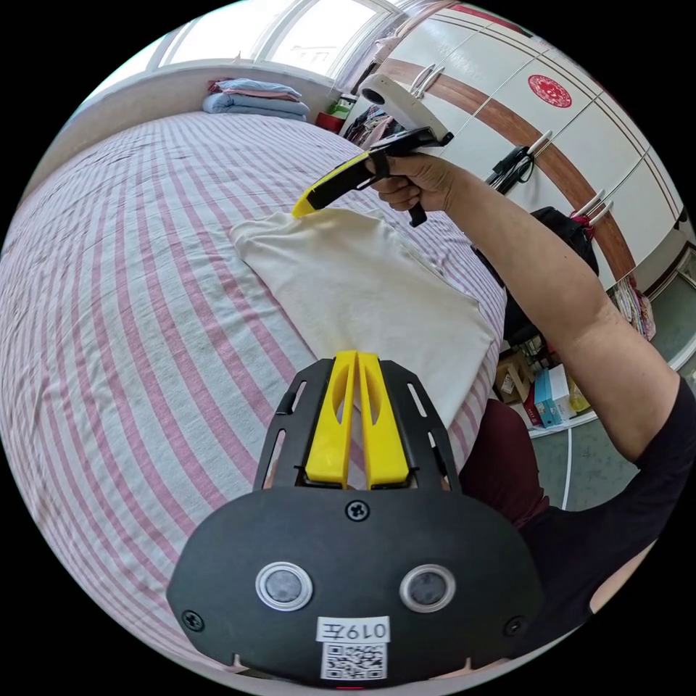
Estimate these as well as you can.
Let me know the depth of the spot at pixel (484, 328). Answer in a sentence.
In this image, the depth of the spot at pixel (484, 328) is roughly 38.8 cm.
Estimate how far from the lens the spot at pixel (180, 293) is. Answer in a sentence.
The picture puts the spot at pixel (180, 293) at a depth of 19.7 cm.
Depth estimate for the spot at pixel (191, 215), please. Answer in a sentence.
The distance between the camera and the spot at pixel (191, 215) comes out to 24.7 cm.
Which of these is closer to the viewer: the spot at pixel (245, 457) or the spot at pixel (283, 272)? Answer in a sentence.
Between the spot at pixel (245, 457) and the spot at pixel (283, 272), the one that comes first in depth is the spot at pixel (245, 457).
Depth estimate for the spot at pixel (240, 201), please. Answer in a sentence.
The picture puts the spot at pixel (240, 201) at a depth of 31.3 cm.
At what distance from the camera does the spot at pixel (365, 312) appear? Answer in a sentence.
The spot at pixel (365, 312) lies at roughly 29.3 cm from the camera.
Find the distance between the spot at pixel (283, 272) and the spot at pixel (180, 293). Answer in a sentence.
The 3D distance between the spot at pixel (283, 272) and the spot at pixel (180, 293) comes to 14.1 cm.
